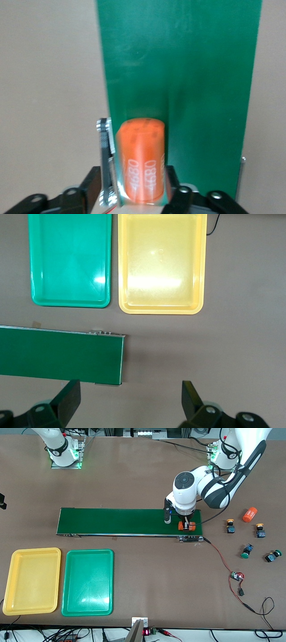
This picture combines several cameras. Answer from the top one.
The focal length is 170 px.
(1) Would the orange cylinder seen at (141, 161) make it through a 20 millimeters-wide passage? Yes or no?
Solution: no
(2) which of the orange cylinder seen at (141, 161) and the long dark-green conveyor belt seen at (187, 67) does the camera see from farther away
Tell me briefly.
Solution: My answer is the long dark-green conveyor belt.
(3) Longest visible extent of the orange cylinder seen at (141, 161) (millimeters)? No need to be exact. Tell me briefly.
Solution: I'd guess 74 millimeters.
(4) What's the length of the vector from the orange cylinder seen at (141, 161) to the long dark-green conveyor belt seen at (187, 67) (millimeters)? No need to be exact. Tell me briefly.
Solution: About 99 millimeters apart.
